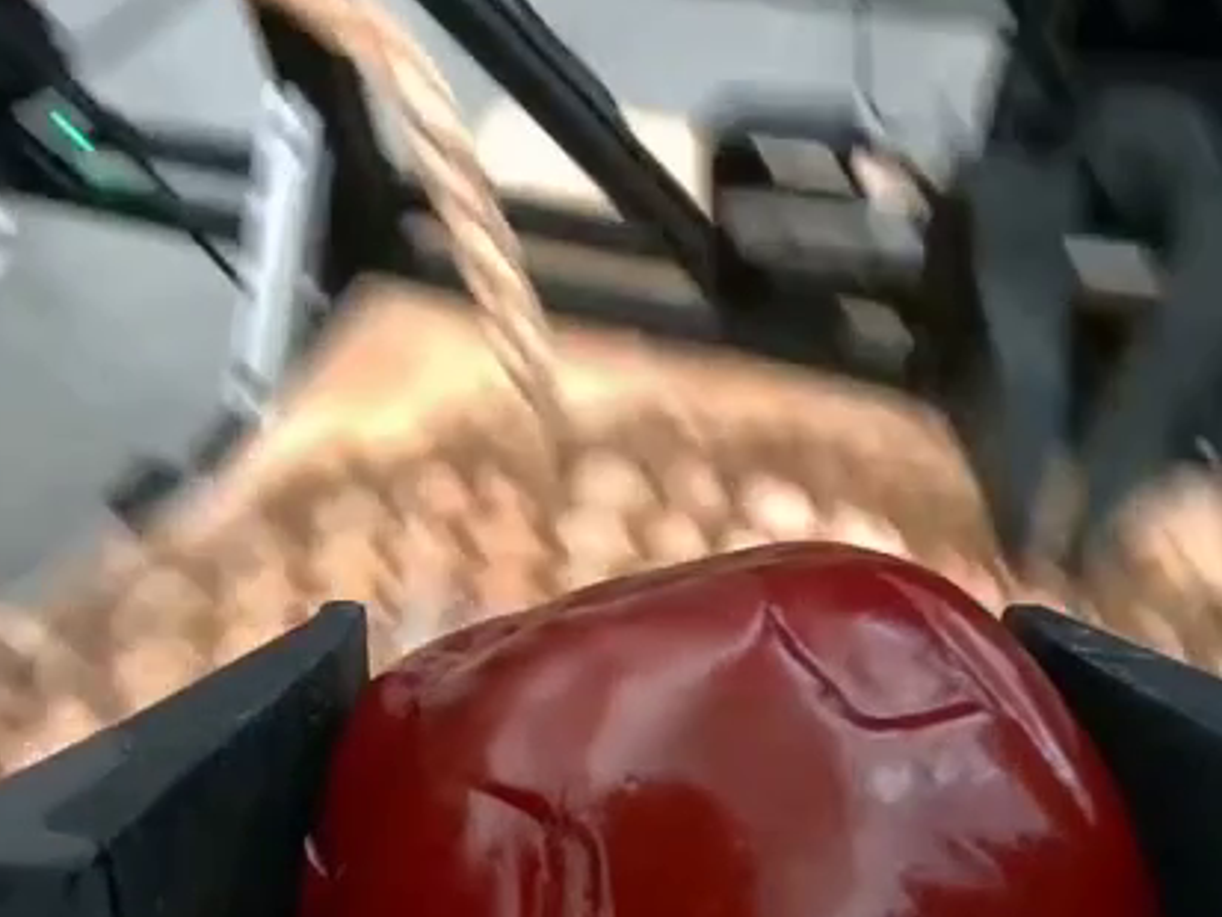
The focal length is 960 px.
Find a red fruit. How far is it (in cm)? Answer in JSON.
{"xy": [723, 785], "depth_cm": 7.3}
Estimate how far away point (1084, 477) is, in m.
0.166
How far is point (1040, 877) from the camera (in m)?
0.073
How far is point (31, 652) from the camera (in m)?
0.156
